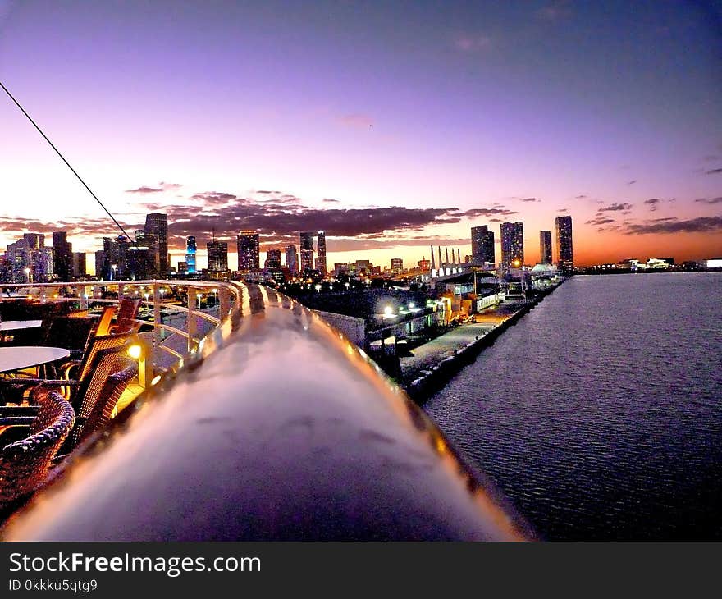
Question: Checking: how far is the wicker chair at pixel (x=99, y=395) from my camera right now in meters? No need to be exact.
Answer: Approx. 2.9m

